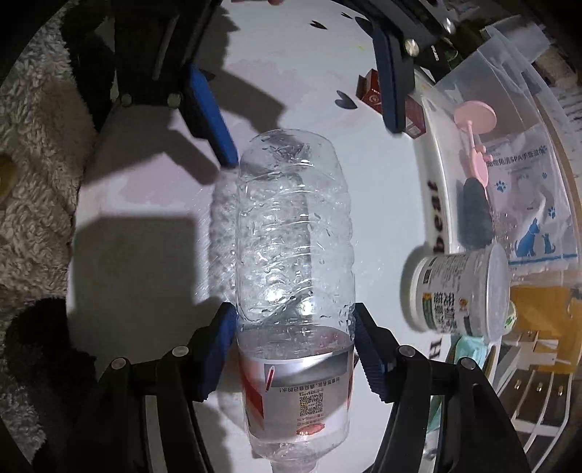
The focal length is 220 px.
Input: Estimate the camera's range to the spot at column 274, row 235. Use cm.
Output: From the viewpoint of this photo, the spot at column 274, row 235 is 9.7 cm away.
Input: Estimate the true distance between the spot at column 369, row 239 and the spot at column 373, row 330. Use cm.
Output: Measured point to point, the spot at column 369, row 239 and the spot at column 373, row 330 are 11.5 cm apart.
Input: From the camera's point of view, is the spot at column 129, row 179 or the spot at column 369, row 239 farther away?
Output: In terms of distance to the camera, between the spot at column 369, row 239 and the spot at column 129, row 179 the larger belongs to the spot at column 369, row 239.
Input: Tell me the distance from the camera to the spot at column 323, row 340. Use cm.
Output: The estimated depth of the spot at column 323, row 340 from the camera is 8.9 cm.
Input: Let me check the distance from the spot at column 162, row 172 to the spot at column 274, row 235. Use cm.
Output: Straight-line distance, the spot at column 162, row 172 to the spot at column 274, row 235: 10.4 cm.
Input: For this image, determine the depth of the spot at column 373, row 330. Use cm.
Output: Along the camera's viewing axis, the spot at column 373, row 330 is 8.9 cm out.
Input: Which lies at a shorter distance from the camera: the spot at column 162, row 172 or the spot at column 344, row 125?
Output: Between the spot at column 162, row 172 and the spot at column 344, row 125, the lens is nearest to the spot at column 162, row 172.
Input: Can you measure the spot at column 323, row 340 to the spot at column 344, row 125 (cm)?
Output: Measured point to point, the spot at column 323, row 340 and the spot at column 344, row 125 are 20.1 cm apart.
